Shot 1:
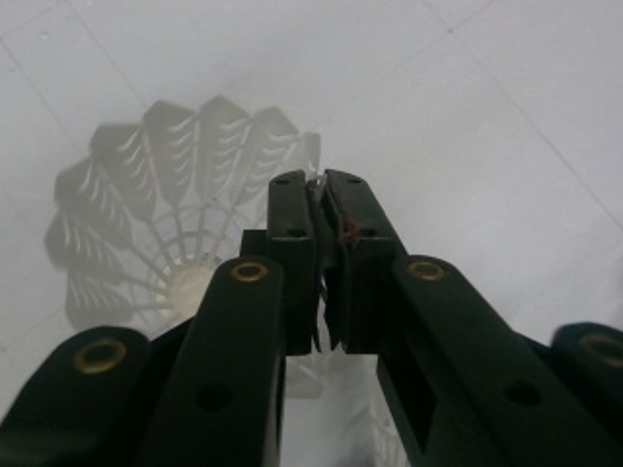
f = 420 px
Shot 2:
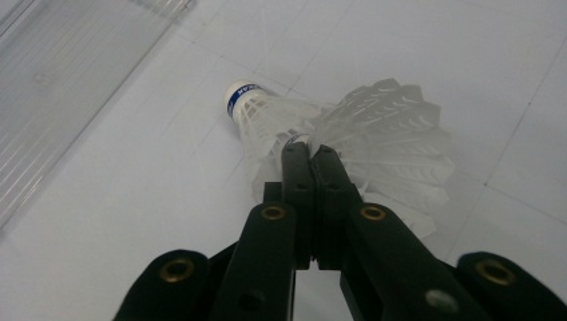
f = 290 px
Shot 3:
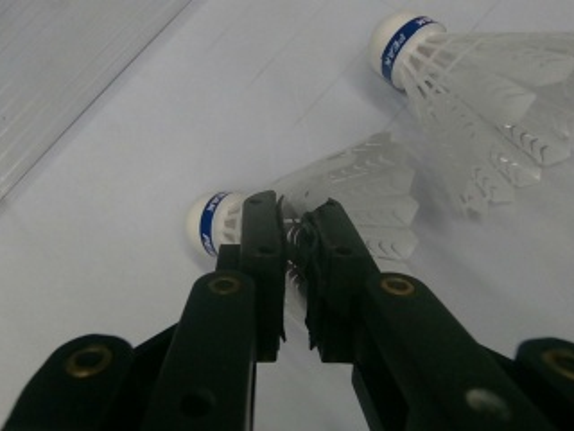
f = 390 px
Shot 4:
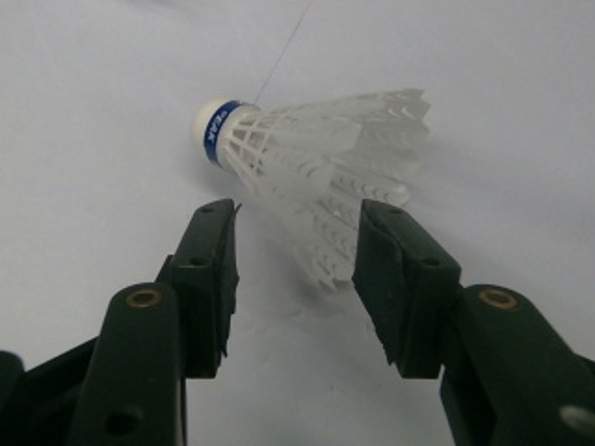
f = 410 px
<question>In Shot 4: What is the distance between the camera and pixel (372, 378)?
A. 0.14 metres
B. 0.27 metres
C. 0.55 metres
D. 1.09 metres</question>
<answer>A. 0.14 metres</answer>
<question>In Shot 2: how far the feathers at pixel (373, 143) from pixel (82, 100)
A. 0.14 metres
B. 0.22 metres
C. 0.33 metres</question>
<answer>B. 0.22 metres</answer>
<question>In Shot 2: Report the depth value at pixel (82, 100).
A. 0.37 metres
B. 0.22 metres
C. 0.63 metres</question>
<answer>B. 0.22 metres</answer>
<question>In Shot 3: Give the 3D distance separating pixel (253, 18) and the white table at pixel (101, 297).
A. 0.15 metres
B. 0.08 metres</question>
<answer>A. 0.15 metres</answer>
